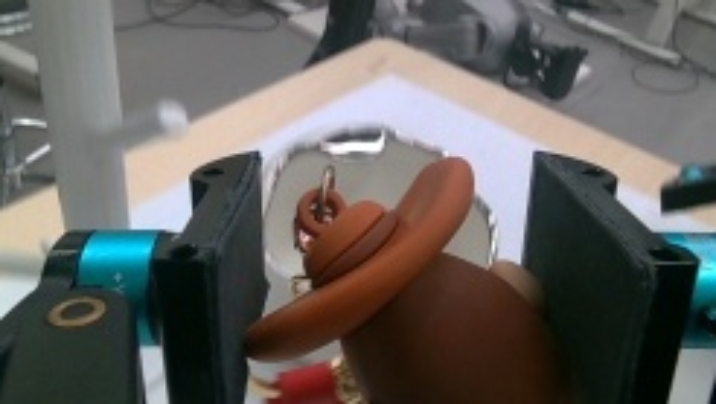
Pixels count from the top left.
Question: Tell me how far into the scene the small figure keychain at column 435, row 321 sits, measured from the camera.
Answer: The camera sees the small figure keychain at column 435, row 321 at a depth of 0.093 m.

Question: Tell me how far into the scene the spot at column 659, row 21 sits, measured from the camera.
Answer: The camera sees the spot at column 659, row 21 at a depth of 2.553 m.

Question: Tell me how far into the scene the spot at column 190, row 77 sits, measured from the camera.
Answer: The camera sees the spot at column 190, row 77 at a depth of 1.841 m.

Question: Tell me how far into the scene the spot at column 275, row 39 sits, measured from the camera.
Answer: The camera sees the spot at column 275, row 39 at a depth of 2.122 m.

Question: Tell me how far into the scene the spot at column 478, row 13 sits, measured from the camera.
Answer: The camera sees the spot at column 478, row 13 at a depth of 1.899 m.

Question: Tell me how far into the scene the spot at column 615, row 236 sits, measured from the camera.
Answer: The camera sees the spot at column 615, row 236 at a depth of 0.081 m.

